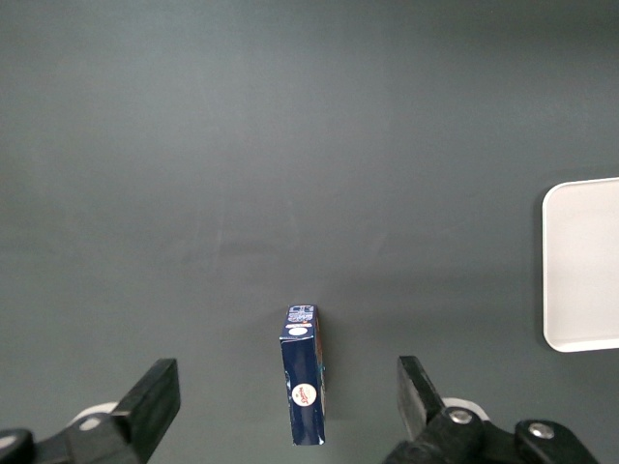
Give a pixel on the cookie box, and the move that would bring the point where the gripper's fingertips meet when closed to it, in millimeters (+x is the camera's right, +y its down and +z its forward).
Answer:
[305, 375], offset (3, 127, 321)

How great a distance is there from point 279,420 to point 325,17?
0.631 m

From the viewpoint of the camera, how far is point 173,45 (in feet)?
1.767

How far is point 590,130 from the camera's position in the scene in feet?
1.786

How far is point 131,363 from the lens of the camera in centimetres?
61.6

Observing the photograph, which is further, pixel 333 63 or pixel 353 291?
pixel 353 291

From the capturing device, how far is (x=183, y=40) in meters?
0.537

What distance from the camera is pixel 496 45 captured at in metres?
0.529

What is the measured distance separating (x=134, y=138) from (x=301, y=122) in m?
0.251

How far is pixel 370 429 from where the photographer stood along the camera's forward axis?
0.624 meters

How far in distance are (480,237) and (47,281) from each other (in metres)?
0.685

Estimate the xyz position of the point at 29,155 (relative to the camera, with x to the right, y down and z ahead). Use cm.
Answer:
(-43.0, -12.5, 56.7)

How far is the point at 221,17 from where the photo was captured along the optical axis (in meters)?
0.532

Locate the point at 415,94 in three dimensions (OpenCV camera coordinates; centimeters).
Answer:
(15.0, -20.7, 54.2)

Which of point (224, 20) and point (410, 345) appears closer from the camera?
point (224, 20)

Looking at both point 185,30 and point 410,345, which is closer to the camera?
point 185,30

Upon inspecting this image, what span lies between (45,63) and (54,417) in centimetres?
56.9

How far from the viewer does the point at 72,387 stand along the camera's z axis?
62.5 centimetres
